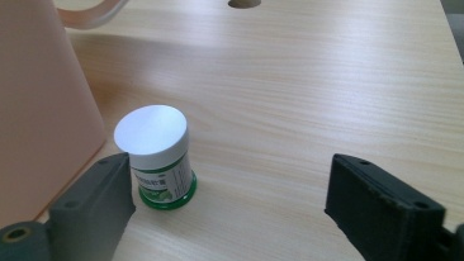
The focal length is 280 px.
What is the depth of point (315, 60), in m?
0.281
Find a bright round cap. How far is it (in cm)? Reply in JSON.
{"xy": [150, 132], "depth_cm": 14.7}
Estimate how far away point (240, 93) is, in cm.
25.3
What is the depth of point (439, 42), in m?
0.282
